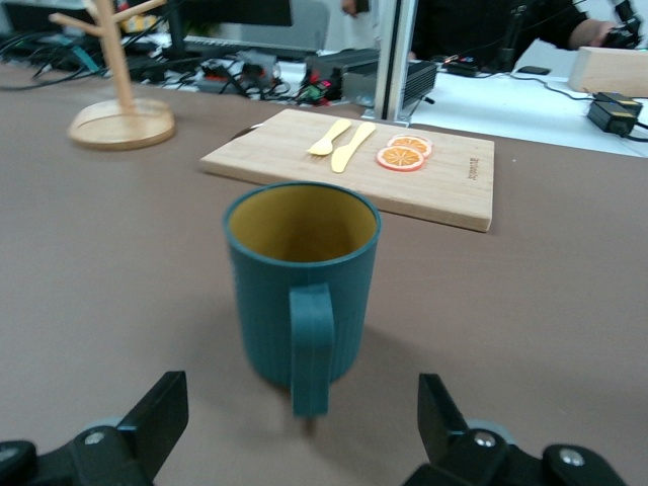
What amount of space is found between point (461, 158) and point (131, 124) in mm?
472

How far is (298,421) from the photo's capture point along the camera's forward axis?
0.700ft

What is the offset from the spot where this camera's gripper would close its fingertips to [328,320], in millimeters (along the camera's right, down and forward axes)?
(11, -30, 7)

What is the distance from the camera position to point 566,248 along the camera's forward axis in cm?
36.9

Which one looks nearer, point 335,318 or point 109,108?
point 335,318

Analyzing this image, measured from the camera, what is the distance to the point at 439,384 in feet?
0.457

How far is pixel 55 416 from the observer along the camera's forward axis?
0.682 ft

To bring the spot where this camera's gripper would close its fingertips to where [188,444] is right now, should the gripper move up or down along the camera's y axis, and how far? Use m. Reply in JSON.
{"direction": "down", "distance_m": 0.039}

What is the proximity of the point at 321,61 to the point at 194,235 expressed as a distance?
2.112ft

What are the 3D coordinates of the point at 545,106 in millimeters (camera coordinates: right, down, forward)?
(474, -306, 846)

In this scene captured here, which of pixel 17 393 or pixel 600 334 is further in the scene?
pixel 600 334

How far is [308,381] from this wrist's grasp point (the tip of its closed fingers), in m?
0.020

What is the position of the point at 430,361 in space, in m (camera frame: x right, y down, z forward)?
(0.067, 0.074, 0.252)

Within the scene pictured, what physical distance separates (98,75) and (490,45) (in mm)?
1123

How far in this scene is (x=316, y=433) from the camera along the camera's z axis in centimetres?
20.8

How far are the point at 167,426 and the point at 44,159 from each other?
19.26 inches

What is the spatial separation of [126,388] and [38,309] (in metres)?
0.105

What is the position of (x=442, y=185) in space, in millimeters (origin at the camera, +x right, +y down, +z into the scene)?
(128, -68, 432)

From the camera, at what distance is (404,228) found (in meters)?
0.387

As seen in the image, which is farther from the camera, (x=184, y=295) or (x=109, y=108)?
(x=109, y=108)

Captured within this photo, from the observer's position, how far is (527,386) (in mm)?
240

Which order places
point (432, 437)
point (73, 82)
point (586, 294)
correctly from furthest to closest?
point (73, 82), point (586, 294), point (432, 437)

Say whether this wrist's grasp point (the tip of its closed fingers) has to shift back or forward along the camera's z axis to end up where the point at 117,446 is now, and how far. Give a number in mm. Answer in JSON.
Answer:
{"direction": "back", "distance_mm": 64}

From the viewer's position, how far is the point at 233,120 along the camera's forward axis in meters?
0.638

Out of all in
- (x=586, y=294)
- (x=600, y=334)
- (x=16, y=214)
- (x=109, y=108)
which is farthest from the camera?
(x=109, y=108)

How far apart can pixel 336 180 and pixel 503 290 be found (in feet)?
0.673

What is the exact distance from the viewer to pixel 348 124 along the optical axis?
569 mm
